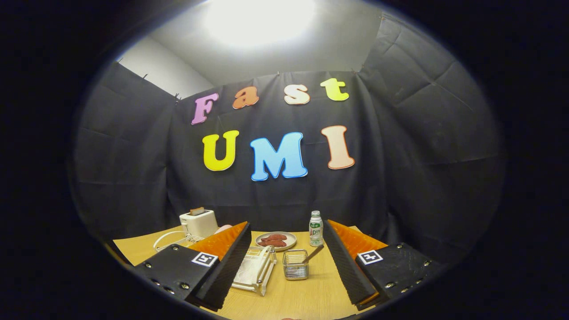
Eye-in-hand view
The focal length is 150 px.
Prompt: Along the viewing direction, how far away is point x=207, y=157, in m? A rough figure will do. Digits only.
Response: 0.97

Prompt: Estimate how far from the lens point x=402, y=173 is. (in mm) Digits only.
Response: 624

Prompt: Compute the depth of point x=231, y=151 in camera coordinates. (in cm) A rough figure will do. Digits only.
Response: 96

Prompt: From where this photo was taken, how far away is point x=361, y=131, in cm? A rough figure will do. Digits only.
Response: 83

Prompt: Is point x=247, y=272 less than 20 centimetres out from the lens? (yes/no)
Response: No.

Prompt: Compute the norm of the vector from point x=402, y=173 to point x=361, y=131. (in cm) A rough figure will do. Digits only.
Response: 40

